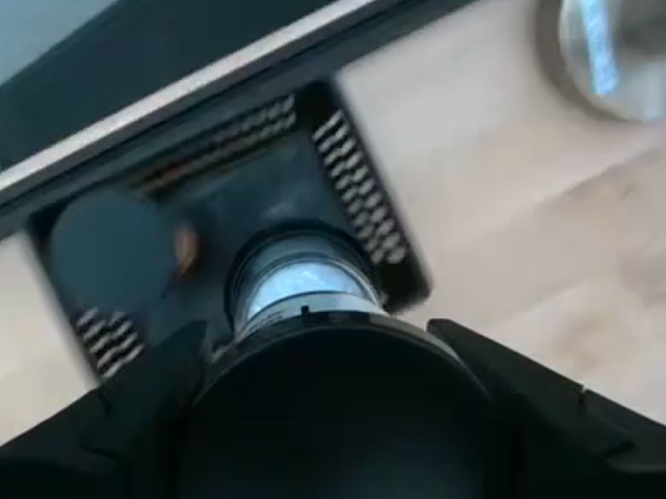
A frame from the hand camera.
Out of pixel column 413, row 67 and pixel column 339, row 339, which is closer in?
Pixel column 339, row 339 is nearer the lens.

how far is pixel column 17, row 21 from pixel column 620, row 329 in real life
No need to be exact.
About 1191mm.

Which lies at the greater depth: pixel column 97, row 402 or pixel column 17, row 21?
The more distant is pixel column 17, row 21.

Find the distance between pixel column 21, row 176 and the camera. No need to be exact.
Pixel column 21, row 176 sits about 262mm away.

Would you say pixel column 554, row 419 is behind pixel column 620, row 329, depth-wise, from the camera's view?
no

Can you measure pixel column 339, row 339 to pixel column 97, row 402? No need to be exact.
They're about 32mm apart.

I'm wondering how far pixel column 554, row 419 is from pixel column 21, row 176. No need to be exact.
Just about 273mm.

